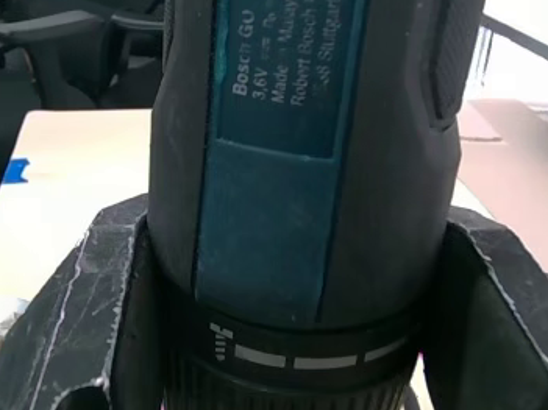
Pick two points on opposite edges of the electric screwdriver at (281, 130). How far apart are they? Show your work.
Actual size ≈ 3.4 cm
Edges: (153, 121), (458, 143)
Size in the image = √((458 - 153)² + (143 - 121)²) = 306 px
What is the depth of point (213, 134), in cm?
6.4
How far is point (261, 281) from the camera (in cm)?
6.7
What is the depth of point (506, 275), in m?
0.067
